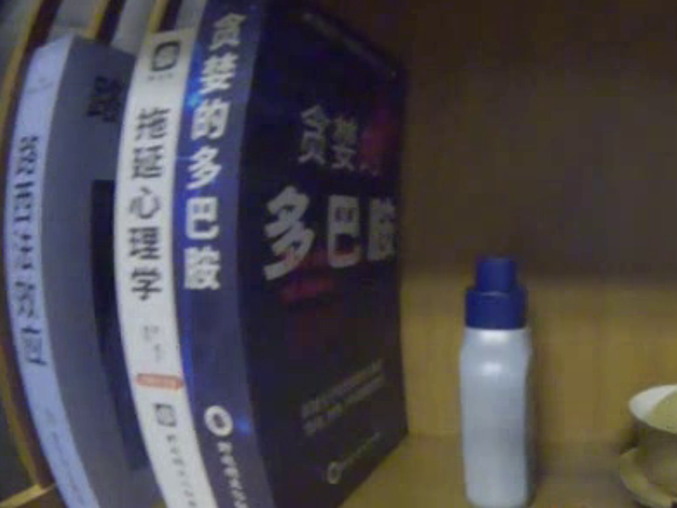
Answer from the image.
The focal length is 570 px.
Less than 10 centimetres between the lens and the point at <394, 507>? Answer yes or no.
no
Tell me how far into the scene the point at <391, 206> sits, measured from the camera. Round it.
That's 33 centimetres.
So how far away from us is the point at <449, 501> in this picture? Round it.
I'd estimate 25 centimetres.
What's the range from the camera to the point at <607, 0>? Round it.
Somewhere near 30 centimetres.
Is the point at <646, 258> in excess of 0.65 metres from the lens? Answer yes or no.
no
